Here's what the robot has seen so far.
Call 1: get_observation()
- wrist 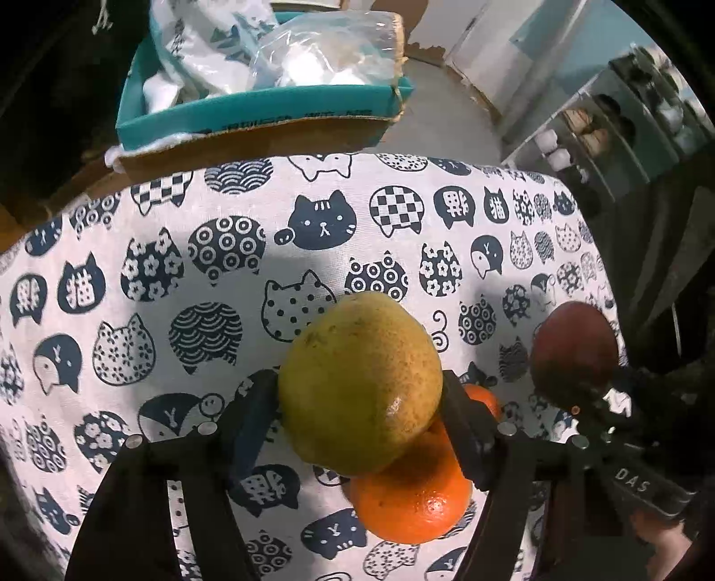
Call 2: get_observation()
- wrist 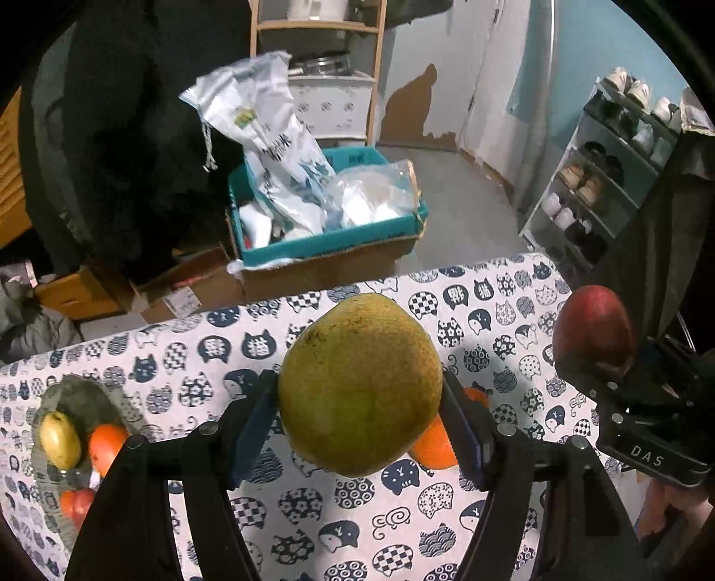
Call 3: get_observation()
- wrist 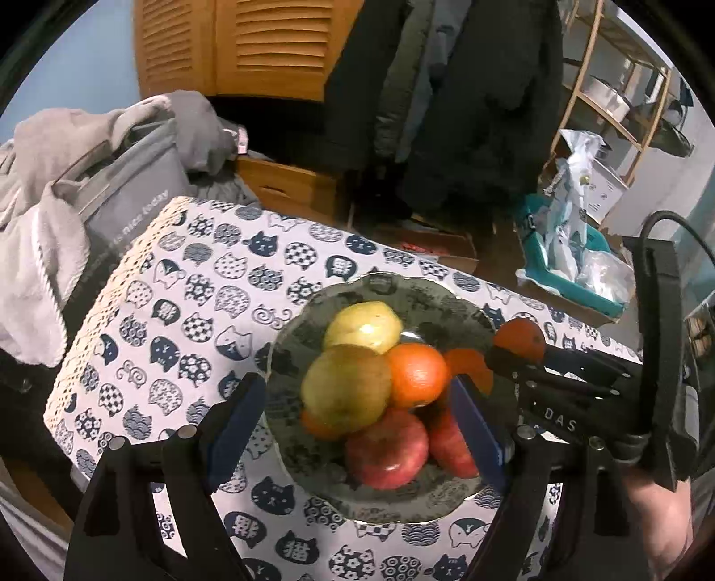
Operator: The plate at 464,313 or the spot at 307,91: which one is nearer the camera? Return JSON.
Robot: {"answer": "plate at 464,313"}
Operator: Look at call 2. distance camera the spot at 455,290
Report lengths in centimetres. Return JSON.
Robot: {"answer_cm": 35.7}
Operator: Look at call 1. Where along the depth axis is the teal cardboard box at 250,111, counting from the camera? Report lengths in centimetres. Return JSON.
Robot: {"answer_cm": 21.4}
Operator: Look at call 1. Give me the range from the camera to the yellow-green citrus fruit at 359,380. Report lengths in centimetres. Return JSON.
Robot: {"answer_cm": 8.7}
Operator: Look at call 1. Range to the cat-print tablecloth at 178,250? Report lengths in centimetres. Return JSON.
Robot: {"answer_cm": 12.1}
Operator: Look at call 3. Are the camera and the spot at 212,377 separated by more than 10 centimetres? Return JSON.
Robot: {"answer": true}
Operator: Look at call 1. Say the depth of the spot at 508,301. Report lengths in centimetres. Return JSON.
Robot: {"answer_cm": 20.6}
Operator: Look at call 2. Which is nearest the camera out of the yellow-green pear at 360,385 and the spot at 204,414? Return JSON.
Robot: {"answer": "yellow-green pear at 360,385"}
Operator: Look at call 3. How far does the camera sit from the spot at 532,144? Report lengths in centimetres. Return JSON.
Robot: {"answer_cm": 39.5}
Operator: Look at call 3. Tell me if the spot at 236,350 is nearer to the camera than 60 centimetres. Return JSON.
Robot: {"answer": true}
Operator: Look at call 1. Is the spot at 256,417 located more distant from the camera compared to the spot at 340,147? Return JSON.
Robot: {"answer": false}
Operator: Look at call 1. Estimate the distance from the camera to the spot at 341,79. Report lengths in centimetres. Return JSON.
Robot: {"answer_cm": 25.3}
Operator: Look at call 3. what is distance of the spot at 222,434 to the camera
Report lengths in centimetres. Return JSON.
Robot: {"answer_cm": 7.3}
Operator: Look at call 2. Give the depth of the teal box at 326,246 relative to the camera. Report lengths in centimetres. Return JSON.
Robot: {"answer_cm": 45.0}
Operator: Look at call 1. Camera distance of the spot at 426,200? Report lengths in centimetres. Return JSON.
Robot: {"answer_cm": 18.0}
